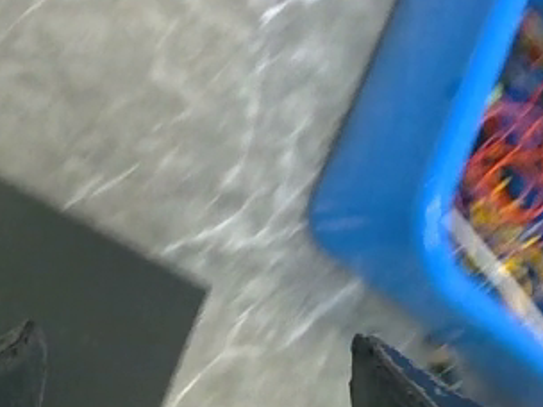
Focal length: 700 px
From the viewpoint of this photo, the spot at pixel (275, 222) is 42.9 cm away.
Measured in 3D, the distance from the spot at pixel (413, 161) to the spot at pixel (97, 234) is 16.2 cm.
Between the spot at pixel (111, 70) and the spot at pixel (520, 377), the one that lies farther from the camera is the spot at pixel (520, 377).
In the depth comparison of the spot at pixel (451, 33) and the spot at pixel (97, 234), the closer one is the spot at pixel (97, 234).
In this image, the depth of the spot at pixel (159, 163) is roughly 37.9 cm.
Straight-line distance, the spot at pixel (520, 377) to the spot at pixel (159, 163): 29.2 cm.
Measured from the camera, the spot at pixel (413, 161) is 36.3 cm away.
